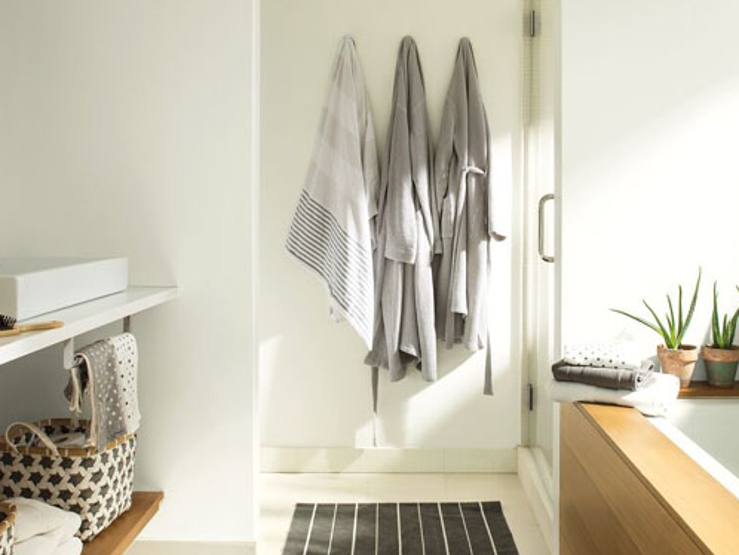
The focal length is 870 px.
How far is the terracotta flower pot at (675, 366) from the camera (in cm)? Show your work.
Opposite edges: (681, 345), (681, 388)
Physical size ≈ 11.5 cm
Size in pixels = 388 − 345 = 43 px
Depth = focal length × physical size / size in pixels = 870 × 11.5 / 43 = 232.7 cm
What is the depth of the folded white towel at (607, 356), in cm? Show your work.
Opposite edges: (562, 351), (652, 358)
Physical size ≈ 22.9 cm
Size in pixels = √((652 − 562)² + (358 − 351)²) = 90 px
Depth = focal length × physical size / size in pixels = 870 × 22.9 / 90 = 221.4 cm
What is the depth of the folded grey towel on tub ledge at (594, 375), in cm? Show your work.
Opposite edges: (551, 366), (648, 377)
Physical size ≈ 24.0 cm
Size in pixels = √((648 − 551)² + (377 − 366)²) = 98 px
Depth = focal length × physical size / size in pixels = 870 × 24.0 / 98 = 213.1 cm
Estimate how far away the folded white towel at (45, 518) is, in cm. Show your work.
Opposite edges: (14, 527), (81, 520)
Physical size ≈ 14.8 cm
Size in pixels = √((81 − 14)² + (527 − 520)²) = 67 px
Depth = focal length × physical size / size in pixels = 870 × 14.8 / 67 = 192.2 cm
